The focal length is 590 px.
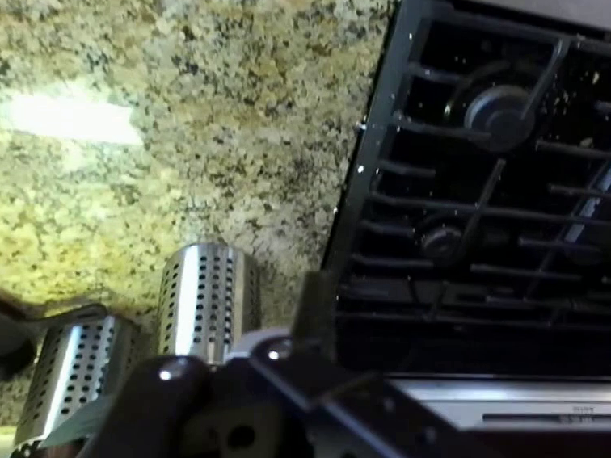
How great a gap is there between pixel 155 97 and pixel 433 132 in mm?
283

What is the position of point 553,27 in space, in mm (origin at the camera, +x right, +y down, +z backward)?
(242, -198, -559)

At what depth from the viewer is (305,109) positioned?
0.63 metres

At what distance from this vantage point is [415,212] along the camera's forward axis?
0.71m

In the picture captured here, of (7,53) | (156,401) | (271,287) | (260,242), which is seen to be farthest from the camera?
(271,287)

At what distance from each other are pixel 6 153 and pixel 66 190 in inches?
2.55

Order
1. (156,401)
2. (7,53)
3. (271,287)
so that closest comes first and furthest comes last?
(156,401)
(7,53)
(271,287)

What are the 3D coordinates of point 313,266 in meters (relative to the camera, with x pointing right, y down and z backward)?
(0.011, 0.050, -0.783)

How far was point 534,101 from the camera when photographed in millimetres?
614

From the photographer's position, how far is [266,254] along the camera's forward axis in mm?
762

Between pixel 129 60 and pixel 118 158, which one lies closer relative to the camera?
pixel 129 60

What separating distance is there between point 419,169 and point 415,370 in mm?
304

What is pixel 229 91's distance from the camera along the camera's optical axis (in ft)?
1.99

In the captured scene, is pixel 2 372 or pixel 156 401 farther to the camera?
pixel 2 372

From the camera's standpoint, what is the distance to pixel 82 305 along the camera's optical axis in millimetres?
786

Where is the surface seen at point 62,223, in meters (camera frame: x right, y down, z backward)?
(-0.267, -0.006, -0.707)

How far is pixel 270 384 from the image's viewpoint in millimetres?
107

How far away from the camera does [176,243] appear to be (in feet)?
2.42

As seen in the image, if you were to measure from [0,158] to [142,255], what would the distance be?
18.2 centimetres

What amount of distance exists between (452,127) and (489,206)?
127mm

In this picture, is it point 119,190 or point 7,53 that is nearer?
point 7,53

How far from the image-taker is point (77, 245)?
73.1 cm

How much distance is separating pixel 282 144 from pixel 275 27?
130mm
